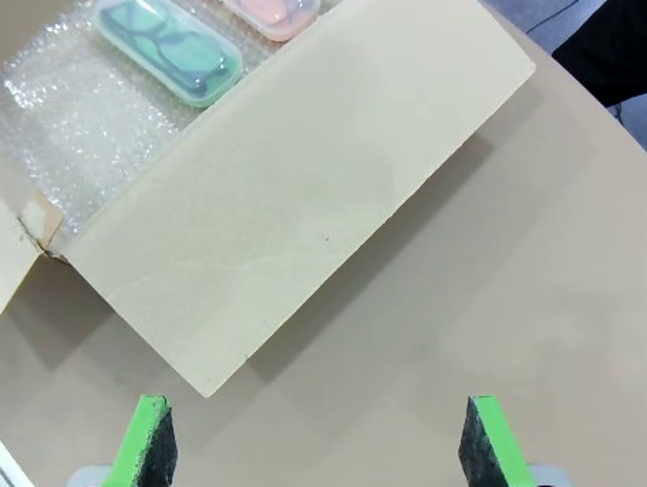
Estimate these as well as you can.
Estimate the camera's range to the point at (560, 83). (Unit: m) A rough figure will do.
Maybe 0.43 m.
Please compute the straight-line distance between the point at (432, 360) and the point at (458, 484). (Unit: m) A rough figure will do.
Around 0.10 m.
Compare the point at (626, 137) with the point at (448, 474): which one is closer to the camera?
The closer one is the point at (448, 474).
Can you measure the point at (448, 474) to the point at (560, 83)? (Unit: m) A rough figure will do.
Somewhere around 0.36 m.
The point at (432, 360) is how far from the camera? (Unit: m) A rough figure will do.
Around 0.37 m.
